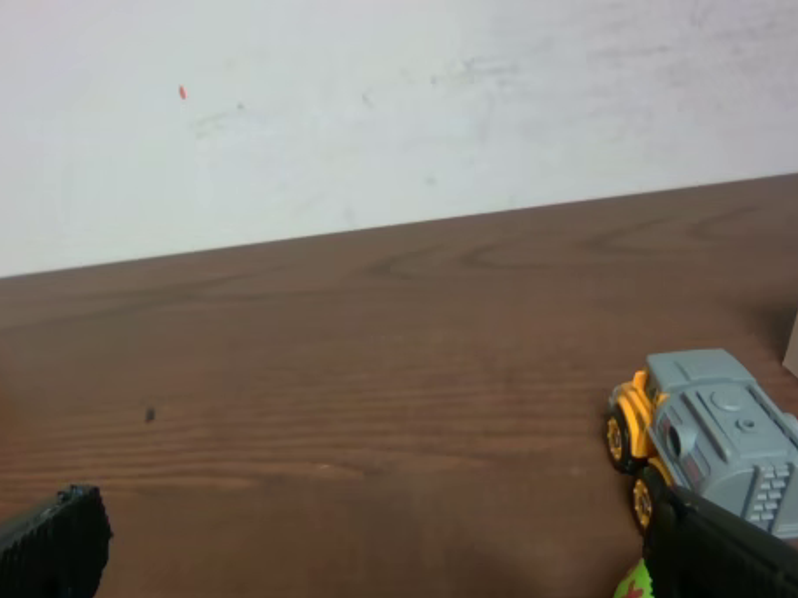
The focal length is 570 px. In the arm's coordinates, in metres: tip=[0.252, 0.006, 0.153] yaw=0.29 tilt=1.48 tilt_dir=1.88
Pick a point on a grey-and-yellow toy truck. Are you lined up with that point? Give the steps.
Grey-and-yellow toy truck: at (702, 436)
Going straight down, the gripper lands: below the image
Error right in the image ~ 0.122 m
Error up in the image ~ 0.105 m
Image right, in the arm's axes = (cos(yaw), sin(yaw)) = (cos(0.29), sin(0.29)) = (0.958, 0.286)
Image up, in the arm's axes = (-sin(yaw), cos(yaw)) = (-0.286, 0.958)
Move = error right * image right + error up * image up = 0.122 * (0.958, 0.286) + 0.105 * (-0.286, 0.958) = (0.087, 0.135) m
Target = tip + move = (0.252, 0.006) + (0.087, 0.135) = (0.339, 0.141) m
Length of the move = sqrt(0.087**2 + 0.135**2) = 0.161 m
Lined up (within 0.02 m)? 0.161 >= 0.02, so no
